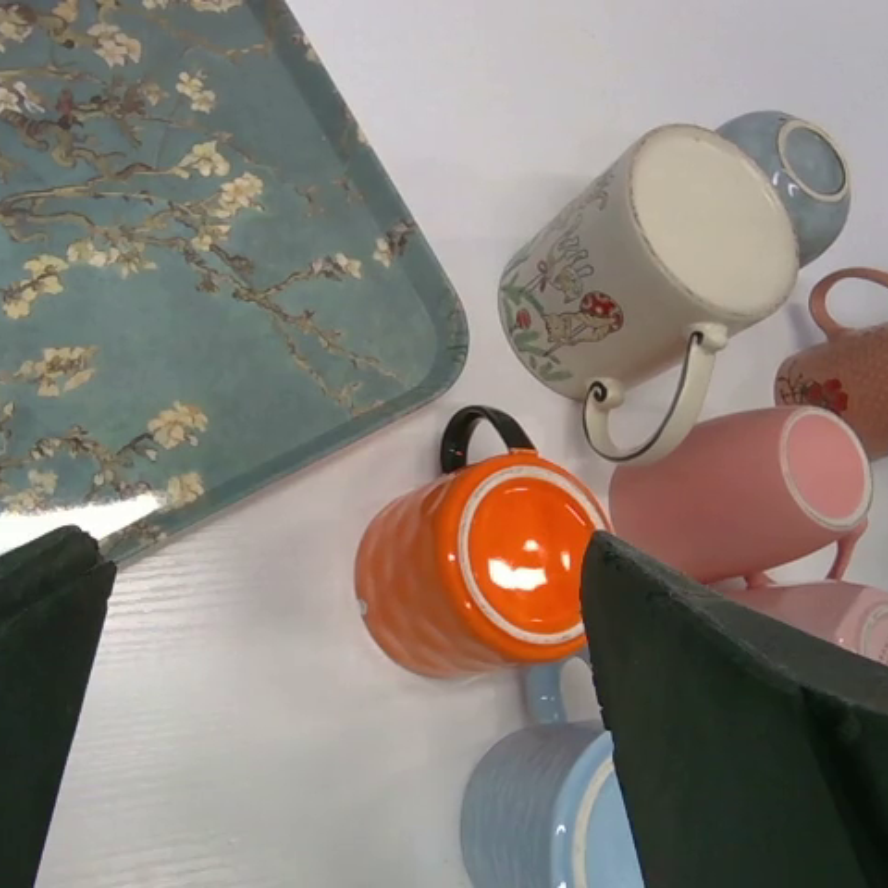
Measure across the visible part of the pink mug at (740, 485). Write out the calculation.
Physical size ≈ 7.8 cm
Endpoints: (738, 414), (743, 577)
Size in the image = √((743 - 738)² + (577 - 414)²) = 163 px
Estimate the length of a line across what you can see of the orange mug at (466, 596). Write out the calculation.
Physical size ≈ 10.9 cm
Endpoints: (411, 668), (565, 470)
Size in the image = √((565 - 411)² + (668 - 470)²) = 251 px
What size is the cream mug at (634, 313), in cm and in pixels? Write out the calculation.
Physical size ≈ 14.3 cm
Endpoints: (554, 390), (770, 183)
Size in the image = √((770 - 554)² + (390 - 183)²) = 299 px
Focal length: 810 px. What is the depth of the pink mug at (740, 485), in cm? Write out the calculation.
Depth = focal length × physical size / size in the image = 810 × 7.8 / 163 = 38.8 cm
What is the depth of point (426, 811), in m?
0.352
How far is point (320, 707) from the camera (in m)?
0.348
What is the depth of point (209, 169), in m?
0.395
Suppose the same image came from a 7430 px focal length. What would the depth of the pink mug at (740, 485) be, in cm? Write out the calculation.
Depth = focal length × physical size / size in the image = 7430 × 7.8 / 163 = 355.5 cm
